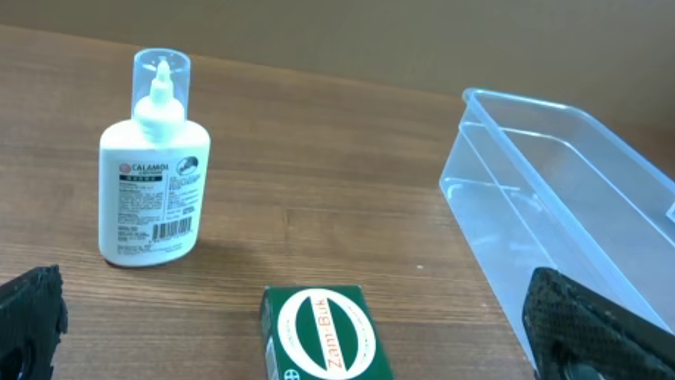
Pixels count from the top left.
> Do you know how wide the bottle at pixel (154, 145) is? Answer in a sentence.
That'd be about 6.0 centimetres.
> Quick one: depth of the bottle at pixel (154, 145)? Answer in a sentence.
The camera is 26.2 centimetres from the bottle at pixel (154, 145).
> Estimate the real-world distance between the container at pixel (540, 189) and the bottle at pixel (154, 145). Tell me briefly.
Just about 24.5 centimetres.
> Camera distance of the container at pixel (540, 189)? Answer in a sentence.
It's roughly 31.3 centimetres from the lens.
